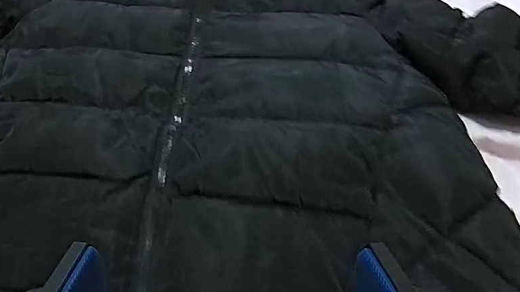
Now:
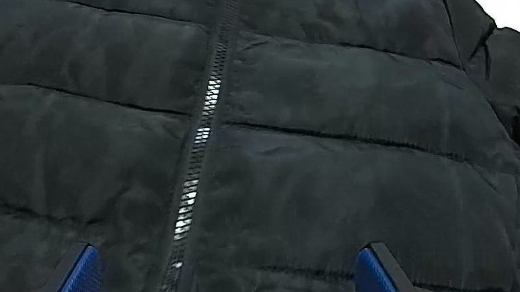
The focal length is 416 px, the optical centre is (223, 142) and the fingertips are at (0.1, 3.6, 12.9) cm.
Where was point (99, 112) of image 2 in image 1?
[128, 57]
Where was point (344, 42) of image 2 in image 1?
[278, 10]
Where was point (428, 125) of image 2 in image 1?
[334, 49]
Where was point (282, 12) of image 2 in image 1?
out of view
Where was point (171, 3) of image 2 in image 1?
out of view
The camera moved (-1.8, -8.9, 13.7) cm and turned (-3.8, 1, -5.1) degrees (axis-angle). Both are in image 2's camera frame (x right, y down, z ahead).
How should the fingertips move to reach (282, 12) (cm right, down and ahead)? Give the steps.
Match in image 1: out of view, so can't triangulate
Estimated depth ≈ 26.5 cm
Right of the camera ≈ 3.9 cm
Down from the camera ≈ -8.6 cm
Offset = (right, down, depth) − fingertips = (3.9, -8.6, 26.5) − (0.1, 3.6, 12.9) = (3.8, -12.2, 13.6) cm
Would closing now pinch that exact spot? no
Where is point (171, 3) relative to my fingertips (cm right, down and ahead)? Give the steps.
Match in image 1: out of view, so can't triangulate
Estimated depth ≈ 25.7 cm
Right of the camera ≈ -3.4 cm
Down from the camera ≈ -9.0 cm
Offset = (right, down, depth) − fingertips = (-3.4, -9.0, 25.7) − (0.1, 3.6, 12.9) = (-3.5, -12.6, 12.8) cm
Would closing now pinch that exact spot? no
